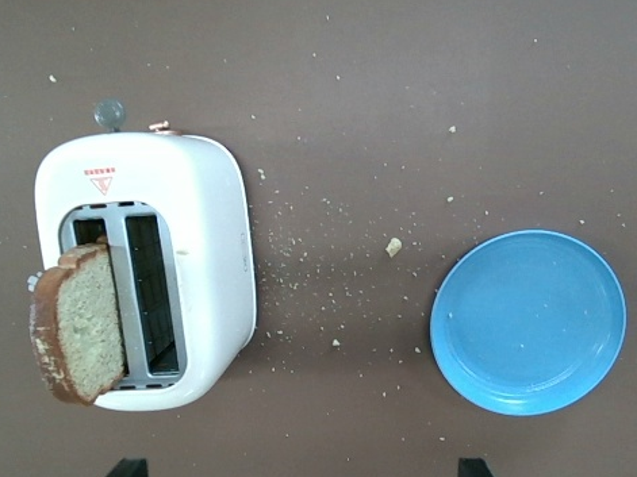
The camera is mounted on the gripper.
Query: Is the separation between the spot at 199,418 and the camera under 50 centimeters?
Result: No.
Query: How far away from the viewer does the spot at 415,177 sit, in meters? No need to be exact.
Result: About 0.54 meters from the camera.
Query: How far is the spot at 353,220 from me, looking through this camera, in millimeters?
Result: The depth is 548 millimeters.
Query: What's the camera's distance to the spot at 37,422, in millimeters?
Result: Maybe 614 millimeters.
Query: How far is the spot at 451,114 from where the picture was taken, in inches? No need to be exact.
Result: 21 inches from the camera.
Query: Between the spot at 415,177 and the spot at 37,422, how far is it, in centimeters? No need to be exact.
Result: That's roughly 52 centimeters.
